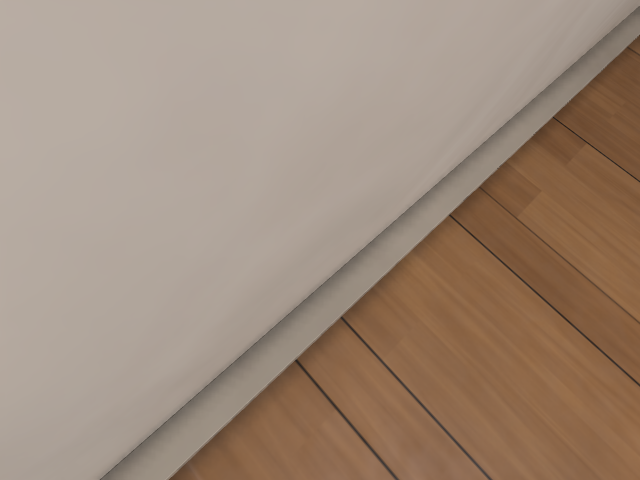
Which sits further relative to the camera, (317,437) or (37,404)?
(317,437)

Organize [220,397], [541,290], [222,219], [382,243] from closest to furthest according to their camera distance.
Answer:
[222,219] → [220,397] → [382,243] → [541,290]

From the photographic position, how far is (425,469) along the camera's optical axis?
65.7 cm

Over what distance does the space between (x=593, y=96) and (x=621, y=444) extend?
1000mm

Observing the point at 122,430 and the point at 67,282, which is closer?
the point at 67,282

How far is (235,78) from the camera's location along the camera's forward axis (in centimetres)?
13.3

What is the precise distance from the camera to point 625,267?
0.873 metres

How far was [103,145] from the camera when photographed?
0.113 m

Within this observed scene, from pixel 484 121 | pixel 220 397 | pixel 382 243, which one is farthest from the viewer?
pixel 382 243

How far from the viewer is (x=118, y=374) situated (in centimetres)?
27.2

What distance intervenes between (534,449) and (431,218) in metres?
0.505

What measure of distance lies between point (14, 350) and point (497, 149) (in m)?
0.974

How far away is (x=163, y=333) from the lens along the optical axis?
0.275 m

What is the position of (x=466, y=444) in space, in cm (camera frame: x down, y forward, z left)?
(40.1, 68.0, -28.8)

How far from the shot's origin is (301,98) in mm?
173

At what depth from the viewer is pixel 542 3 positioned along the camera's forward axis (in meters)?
0.349

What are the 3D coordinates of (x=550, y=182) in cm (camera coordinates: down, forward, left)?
(-15.9, 95.7, -63.6)

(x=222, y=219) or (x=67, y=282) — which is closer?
(x=67, y=282)

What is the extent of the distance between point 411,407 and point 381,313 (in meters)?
0.194

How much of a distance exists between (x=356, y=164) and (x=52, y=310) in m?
0.236

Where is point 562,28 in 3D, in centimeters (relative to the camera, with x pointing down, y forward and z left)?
(-31.7, 51.9, -36.3)

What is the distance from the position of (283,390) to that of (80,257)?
61.7 cm

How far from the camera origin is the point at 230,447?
25.24 inches
